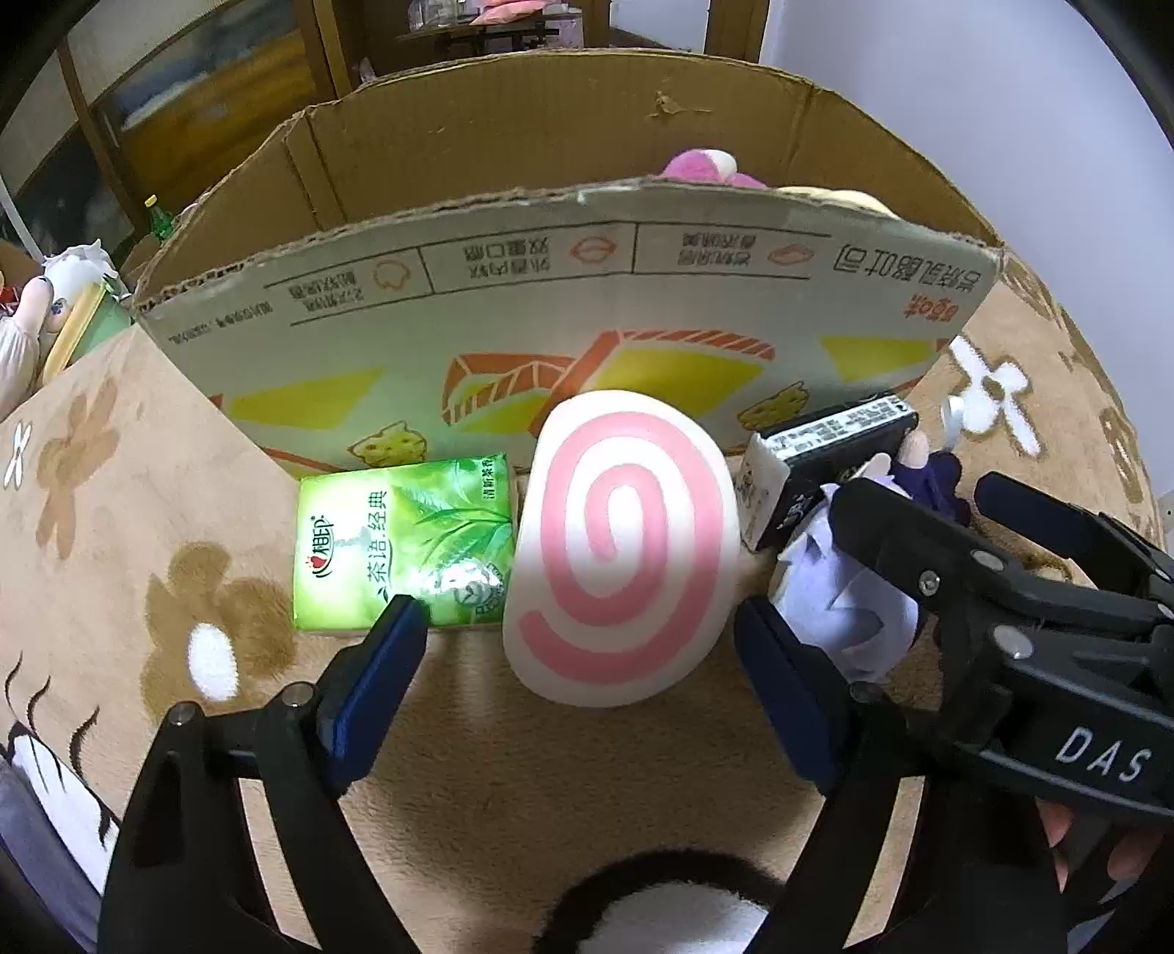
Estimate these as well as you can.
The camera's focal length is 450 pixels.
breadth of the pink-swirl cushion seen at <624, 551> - 5.2 centimetres
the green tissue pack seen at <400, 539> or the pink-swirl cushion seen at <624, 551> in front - the pink-swirl cushion
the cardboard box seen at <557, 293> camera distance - 8.8 centimetres
